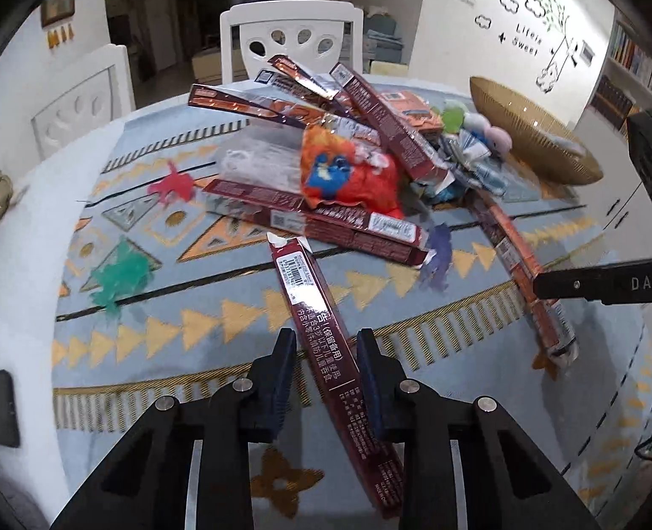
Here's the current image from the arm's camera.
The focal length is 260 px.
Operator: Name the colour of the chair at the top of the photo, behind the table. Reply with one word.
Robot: White
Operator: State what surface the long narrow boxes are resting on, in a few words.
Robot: a table with a patterned cloth
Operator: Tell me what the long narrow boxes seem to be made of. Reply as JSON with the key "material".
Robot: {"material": "cardboard"}
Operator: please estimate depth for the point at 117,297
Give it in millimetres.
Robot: Around 141 millimeters.
